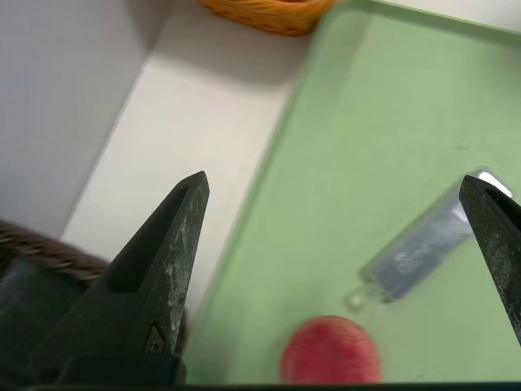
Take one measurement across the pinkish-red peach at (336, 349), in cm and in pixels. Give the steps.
Physical size ≈ 6.3 cm
Edge pixels: (283, 349), (377, 349)
Apparent size = 377 - 283 = 94 px
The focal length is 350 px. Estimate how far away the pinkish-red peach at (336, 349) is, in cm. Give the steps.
Distance from the camera = focal length × physical size / apparent size = 350 × 6.3 / 94 = 23.5 cm
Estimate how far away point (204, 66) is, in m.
0.352
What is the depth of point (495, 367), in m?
0.258
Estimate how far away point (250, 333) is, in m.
0.290
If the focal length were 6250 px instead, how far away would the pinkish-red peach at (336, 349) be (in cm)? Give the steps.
Distance from the camera = focal length × physical size / apparent size = 6250 × 6.3 / 94 = 418.9 cm
